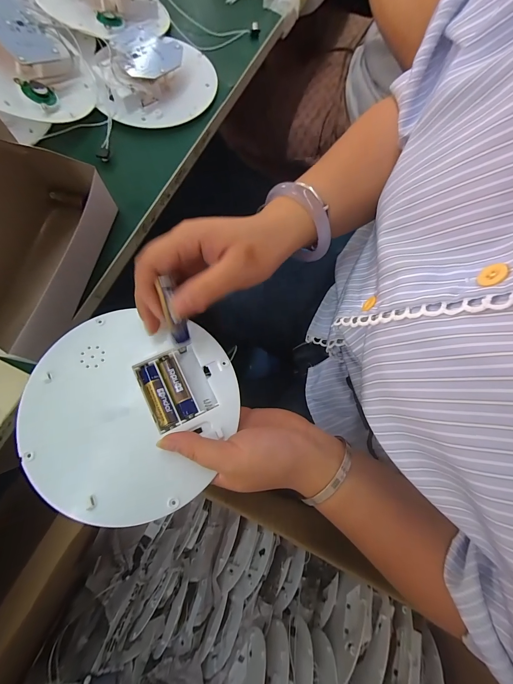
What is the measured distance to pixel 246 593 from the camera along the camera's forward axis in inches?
18.51

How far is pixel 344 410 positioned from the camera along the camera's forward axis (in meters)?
0.32

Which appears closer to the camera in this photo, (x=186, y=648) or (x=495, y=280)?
(x=495, y=280)

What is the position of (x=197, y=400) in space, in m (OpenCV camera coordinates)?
(-0.047, 0.046, 0.230)

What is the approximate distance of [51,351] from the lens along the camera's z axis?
218mm

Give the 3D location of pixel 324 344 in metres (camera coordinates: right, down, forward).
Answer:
(0.077, 0.002, 0.329)

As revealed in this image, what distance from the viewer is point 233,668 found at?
0.43m

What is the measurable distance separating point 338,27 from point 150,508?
95.3 centimetres

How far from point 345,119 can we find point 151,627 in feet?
3.09

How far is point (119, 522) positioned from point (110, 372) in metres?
0.10

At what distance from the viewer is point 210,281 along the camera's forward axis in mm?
192

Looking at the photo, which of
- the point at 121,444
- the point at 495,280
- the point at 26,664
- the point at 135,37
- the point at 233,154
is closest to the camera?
the point at 495,280

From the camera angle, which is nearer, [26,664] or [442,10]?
[442,10]

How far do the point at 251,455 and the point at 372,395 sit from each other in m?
0.12

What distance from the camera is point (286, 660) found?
389mm

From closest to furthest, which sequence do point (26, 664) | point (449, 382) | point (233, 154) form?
point (449, 382)
point (26, 664)
point (233, 154)

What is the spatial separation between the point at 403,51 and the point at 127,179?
0.40m

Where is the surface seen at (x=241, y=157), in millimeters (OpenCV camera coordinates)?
(-34, -423, 669)

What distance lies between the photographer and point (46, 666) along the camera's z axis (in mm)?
396

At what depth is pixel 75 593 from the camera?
16.78 inches

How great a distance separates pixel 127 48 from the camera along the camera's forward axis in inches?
12.70

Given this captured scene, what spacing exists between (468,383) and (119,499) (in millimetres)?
233

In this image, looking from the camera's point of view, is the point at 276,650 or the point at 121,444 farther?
the point at 276,650
